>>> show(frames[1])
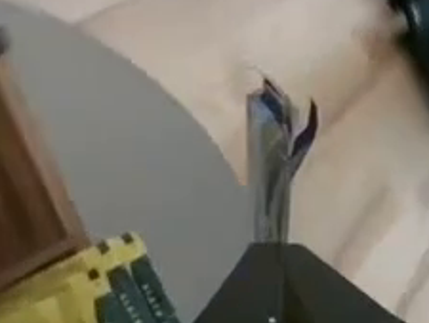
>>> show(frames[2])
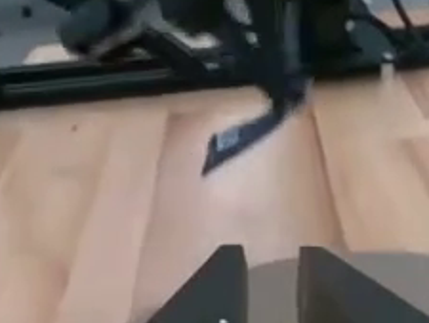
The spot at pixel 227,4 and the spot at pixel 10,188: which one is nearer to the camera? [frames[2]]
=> the spot at pixel 227,4
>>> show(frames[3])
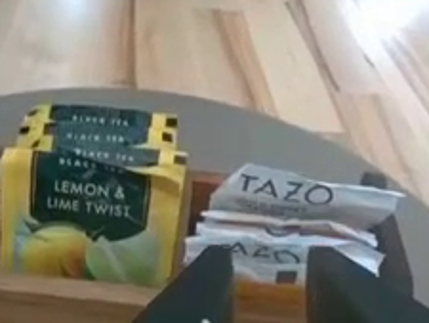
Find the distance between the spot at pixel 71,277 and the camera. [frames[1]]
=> 0.222 m
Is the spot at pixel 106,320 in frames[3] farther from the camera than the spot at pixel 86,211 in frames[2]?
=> no
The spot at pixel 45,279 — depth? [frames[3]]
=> 0.217 m
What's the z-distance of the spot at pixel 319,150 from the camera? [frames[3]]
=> 0.386 m
